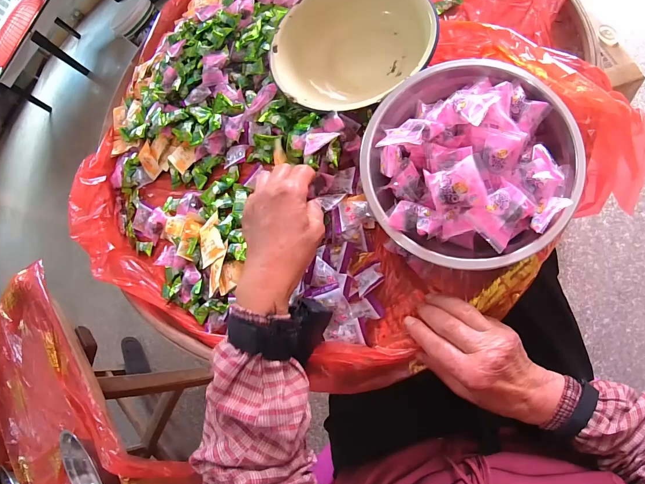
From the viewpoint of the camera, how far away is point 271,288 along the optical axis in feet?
0.924

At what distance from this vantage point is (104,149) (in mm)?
584

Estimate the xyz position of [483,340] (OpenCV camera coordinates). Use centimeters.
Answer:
(13.1, 8.4, 26.5)

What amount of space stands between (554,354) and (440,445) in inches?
6.80

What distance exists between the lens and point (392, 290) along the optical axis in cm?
36.2

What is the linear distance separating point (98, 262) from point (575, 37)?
2.552 ft

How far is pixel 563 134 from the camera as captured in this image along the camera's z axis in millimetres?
270

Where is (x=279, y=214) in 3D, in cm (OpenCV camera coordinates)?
(-3.7, -2.3, 30.3)

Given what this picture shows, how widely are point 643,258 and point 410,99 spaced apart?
35.49 inches

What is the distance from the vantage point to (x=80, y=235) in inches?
20.11

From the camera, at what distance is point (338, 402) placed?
511 millimetres

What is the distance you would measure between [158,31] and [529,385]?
0.903m

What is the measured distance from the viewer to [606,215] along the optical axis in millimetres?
756

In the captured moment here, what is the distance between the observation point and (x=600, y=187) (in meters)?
0.317

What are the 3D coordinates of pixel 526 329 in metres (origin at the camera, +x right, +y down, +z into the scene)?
(0.236, 0.107, 0.360)

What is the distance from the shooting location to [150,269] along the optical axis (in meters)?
0.496

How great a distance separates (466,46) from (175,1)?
64.9 cm
